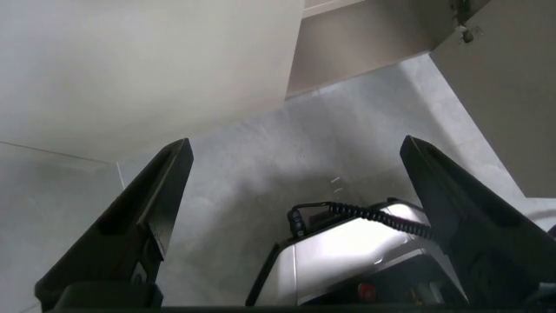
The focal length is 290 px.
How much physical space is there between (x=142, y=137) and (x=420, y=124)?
663mm

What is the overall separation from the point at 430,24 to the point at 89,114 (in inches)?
26.71

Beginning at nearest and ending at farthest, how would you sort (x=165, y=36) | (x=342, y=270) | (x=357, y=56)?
(x=165, y=36) < (x=342, y=270) < (x=357, y=56)

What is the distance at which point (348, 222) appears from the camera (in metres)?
0.467

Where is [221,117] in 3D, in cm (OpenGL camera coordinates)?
(-10.5, 8.1, -55.1)

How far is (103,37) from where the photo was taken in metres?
0.232

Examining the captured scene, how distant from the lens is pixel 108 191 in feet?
2.038

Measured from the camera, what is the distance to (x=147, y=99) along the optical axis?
1.210 feet

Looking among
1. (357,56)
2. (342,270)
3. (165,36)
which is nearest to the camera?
(165,36)

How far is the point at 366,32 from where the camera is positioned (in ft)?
2.095

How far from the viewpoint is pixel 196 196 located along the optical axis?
69.1 centimetres

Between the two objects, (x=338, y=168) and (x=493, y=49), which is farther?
(x=338, y=168)

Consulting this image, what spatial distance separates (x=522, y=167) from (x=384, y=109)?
1.040 ft

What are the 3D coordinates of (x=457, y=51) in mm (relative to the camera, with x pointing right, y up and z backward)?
(373, 222, -579)

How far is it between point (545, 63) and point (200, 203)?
711 millimetres

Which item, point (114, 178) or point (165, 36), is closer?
point (165, 36)

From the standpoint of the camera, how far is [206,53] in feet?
1.027

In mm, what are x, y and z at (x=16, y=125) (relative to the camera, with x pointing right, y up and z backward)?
(-290, 38, -316)

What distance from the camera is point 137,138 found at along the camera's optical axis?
1.636 ft

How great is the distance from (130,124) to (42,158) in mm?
146

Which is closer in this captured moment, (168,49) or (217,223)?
(168,49)

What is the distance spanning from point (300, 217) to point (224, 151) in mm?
290

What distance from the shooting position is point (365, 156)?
0.728 m
